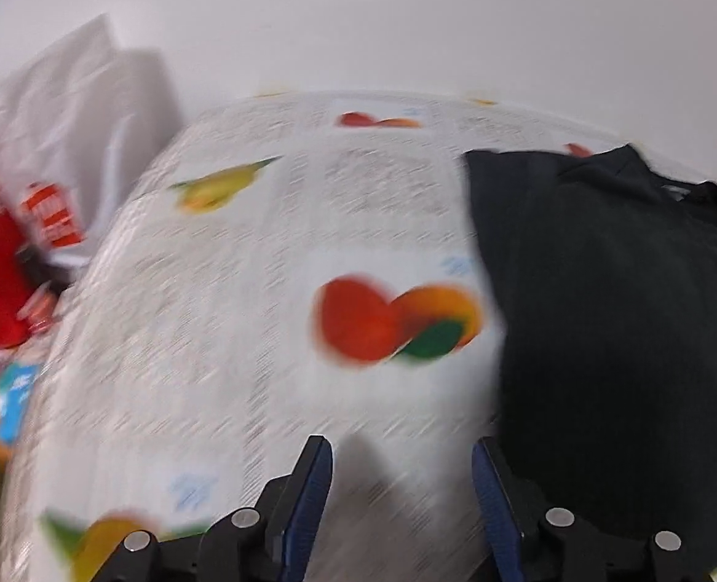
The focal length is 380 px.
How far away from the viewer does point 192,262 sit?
0.678 ft

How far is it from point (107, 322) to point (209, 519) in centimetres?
12.5

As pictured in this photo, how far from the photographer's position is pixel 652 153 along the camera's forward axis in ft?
1.37

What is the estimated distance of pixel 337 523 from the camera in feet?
0.39

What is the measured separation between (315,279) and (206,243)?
2.99 inches

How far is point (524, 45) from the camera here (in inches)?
13.94

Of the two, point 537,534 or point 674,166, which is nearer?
point 537,534

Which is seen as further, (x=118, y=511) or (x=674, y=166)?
(x=674, y=166)

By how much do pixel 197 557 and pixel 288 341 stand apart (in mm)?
118

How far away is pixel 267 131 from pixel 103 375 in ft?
0.84

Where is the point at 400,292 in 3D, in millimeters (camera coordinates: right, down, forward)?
(21, 1, 194)

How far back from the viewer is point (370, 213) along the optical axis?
240mm

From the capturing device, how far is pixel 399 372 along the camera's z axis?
162mm

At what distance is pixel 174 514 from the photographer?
115 millimetres

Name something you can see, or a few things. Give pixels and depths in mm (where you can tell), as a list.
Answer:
- black sweatshirt [666,316]
- white plastic bag [82,107]
- fruit-print tablecloth [261,304]: 187 mm

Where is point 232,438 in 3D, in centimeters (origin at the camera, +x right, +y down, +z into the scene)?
(-5.2, 5.8, 13.9)

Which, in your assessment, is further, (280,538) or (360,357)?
(360,357)

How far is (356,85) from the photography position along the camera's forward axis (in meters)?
0.41
